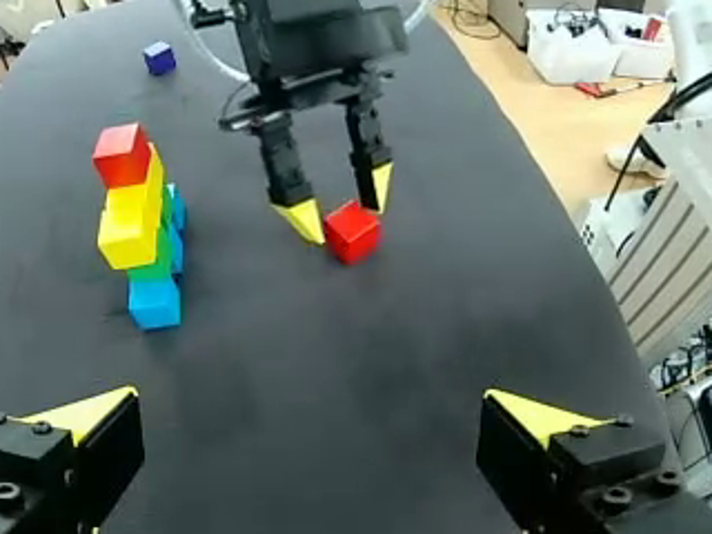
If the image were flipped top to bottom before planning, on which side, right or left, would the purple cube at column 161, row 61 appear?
Left

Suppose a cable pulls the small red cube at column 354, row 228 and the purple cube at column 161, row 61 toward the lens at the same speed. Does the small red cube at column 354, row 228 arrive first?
Yes

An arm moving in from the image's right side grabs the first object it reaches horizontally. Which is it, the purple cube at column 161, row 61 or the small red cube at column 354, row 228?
The small red cube

